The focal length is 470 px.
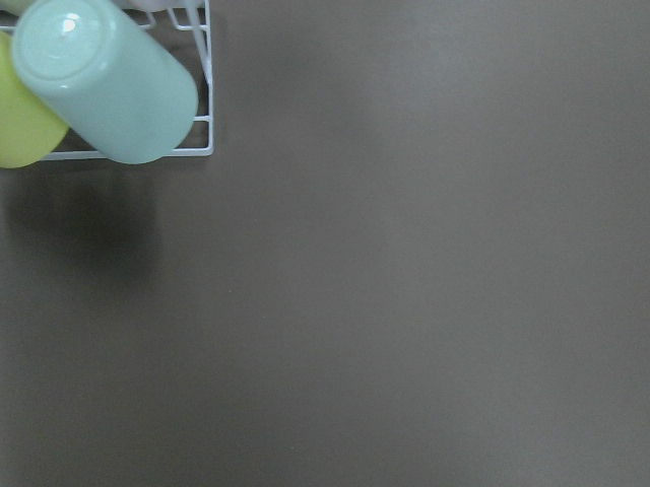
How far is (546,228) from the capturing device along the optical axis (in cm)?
41.4

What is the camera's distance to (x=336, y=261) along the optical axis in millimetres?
391

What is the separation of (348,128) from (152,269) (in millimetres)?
200

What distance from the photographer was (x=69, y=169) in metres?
0.38

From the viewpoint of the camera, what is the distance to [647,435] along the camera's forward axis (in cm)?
40.2

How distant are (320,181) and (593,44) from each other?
0.956 feet

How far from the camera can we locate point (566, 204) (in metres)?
0.42

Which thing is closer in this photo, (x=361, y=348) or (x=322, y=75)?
(x=361, y=348)

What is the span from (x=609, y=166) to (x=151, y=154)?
39.1cm

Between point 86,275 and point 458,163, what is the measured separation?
32.0 cm

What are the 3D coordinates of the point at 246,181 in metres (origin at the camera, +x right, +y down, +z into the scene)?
(-0.066, -0.054, 0.391)

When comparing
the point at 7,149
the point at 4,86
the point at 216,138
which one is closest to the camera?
the point at 4,86

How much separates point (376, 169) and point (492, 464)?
0.26m

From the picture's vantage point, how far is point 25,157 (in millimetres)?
287

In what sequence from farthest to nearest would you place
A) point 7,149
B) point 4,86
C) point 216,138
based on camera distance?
point 216,138 → point 7,149 → point 4,86

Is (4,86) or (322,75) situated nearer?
(4,86)

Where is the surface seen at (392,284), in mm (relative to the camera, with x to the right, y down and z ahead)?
(56, 32, 394)

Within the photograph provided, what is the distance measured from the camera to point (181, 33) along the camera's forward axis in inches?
15.73

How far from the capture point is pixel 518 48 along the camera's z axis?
43.1cm

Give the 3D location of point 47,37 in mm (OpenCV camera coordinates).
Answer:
(-136, -103, 230)

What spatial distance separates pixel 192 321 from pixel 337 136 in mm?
195

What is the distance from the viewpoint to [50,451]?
0.35 meters
